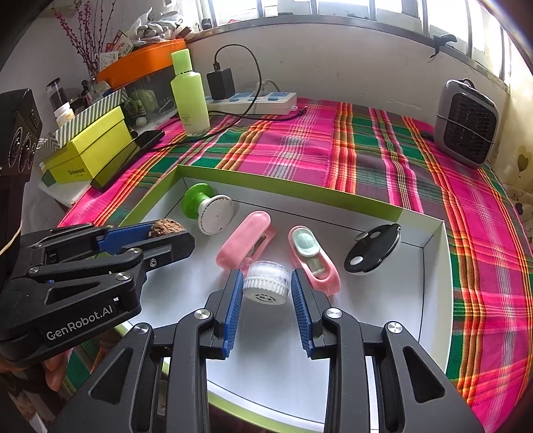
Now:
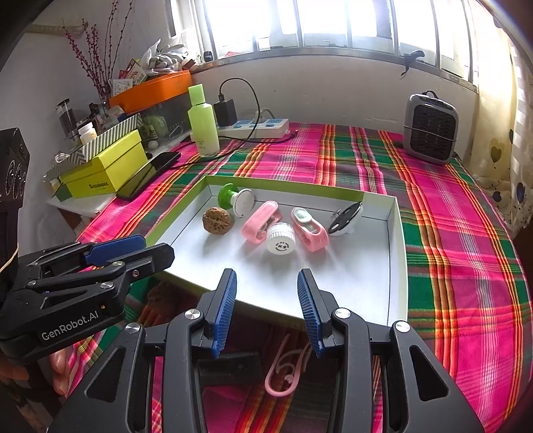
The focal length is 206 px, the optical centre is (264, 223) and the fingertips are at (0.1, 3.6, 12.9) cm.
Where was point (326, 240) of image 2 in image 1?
[337, 287]
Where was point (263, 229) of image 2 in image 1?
[249, 255]
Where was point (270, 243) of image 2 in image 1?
[248, 292]
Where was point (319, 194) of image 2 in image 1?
[333, 204]
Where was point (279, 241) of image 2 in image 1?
[260, 293]
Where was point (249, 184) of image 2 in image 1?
[234, 179]
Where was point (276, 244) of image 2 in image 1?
[257, 295]
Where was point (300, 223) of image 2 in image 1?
[302, 257]
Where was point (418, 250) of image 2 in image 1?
[455, 294]
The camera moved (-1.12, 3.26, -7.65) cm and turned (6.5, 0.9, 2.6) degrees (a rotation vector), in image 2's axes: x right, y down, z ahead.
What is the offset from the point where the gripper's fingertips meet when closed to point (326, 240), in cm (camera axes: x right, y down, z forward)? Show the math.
In image 1: (337, 287)
Lens distortion: small
With the camera's turn undone = (337, 287) rotated by (-6.5, -0.9, -2.6) degrees = (340, 310)
Shift in y = 310 - 240 = 70 px
Pixels from centre = 310 - 223 = 87 px
Depth = (focal length × move down - pixels from centre × move ahead) / shift = (206 × 3.26 - 87 × (-7.65)) / 70 = (671.56 - (-665.55)) / 70 = 1337.11 / 70 = 19.1 cm
Right of the camera ≈ 5.9 cm
Down from the camera ≈ 1.6 cm
From the fingertips = (right, down, depth) - fingertips = (5.9, 1.6, 19.1) - (0.1, 3.6, 12.9) = (5.8, -2.0, 6.2) cm
Between the fingers? no
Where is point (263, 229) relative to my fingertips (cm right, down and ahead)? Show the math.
In image 1: (249, 255)
Lens distortion: small
With the camera's turn undone = (249, 255) rotated by (-6.5, -0.9, -2.6) degrees = (247, 280)
Shift in y = 280 - 229 = 51 px
Pixels from centre = 280 - 223 = 57 px
Depth = (focal length × move down - pixels from centre × move ahead) / shift = (206 × 3.26 - 57 × (-7.65)) / 51 = (671.56 - (-436.05)) / 51 = 1107.61 / 51 = 21.7 cm
Right of the camera = (x - centre x) × depth / focal length = (263 - 264) × 21.7 / 206 = -0.1 cm
Down from the camera = (y - centre y) × depth / focal length = (229 - 223) × 21.7 / 206 = 0.6 cm
From the fingertips = (right, down, depth) - fingertips = (-0.1, 0.6, 21.7) - (0.1, 3.6, 12.9) = (-0.2, -3.0, 8.8) cm
Between the fingers? no
